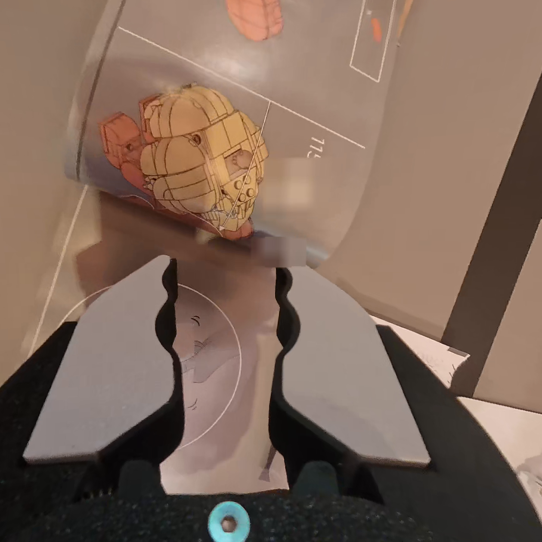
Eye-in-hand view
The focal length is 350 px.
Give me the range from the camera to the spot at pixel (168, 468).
20.0 cm
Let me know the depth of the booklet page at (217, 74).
14.2 cm
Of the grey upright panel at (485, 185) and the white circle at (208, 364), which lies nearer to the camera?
the white circle
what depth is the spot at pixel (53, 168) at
16.2 cm
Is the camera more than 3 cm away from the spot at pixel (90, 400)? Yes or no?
yes
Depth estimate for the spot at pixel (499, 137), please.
26.1 cm
